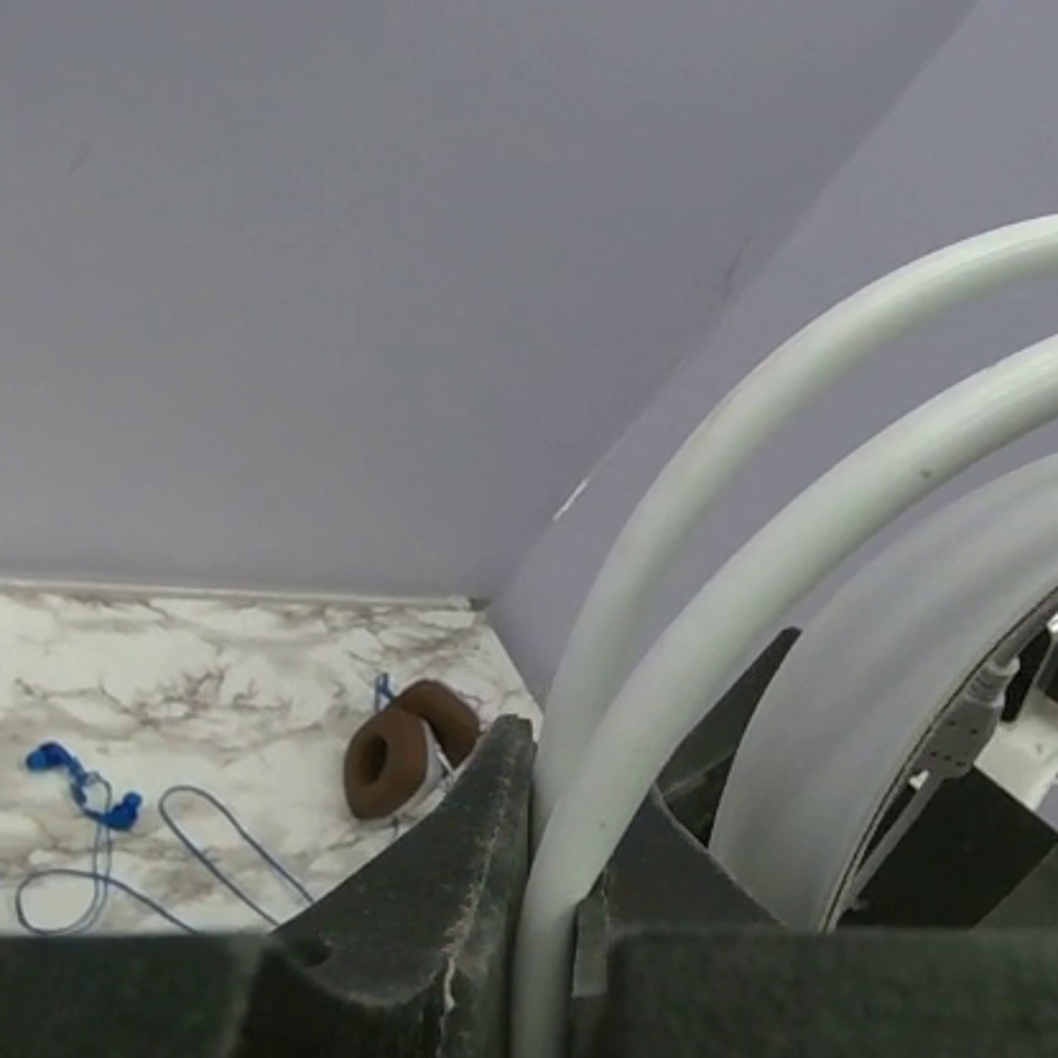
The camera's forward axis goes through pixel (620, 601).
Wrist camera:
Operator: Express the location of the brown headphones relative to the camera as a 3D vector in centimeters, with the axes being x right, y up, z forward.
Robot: [-16.9, -11.0, 80.5]
